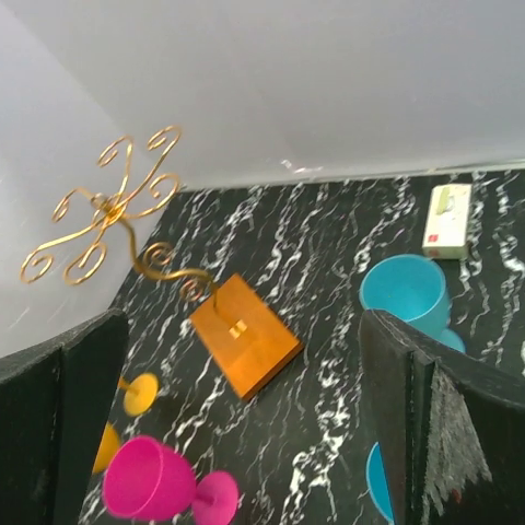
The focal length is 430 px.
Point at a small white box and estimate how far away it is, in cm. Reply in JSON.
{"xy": [448, 208], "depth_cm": 62.2}
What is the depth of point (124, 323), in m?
0.145
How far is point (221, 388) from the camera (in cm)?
68.6
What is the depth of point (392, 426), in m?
0.114
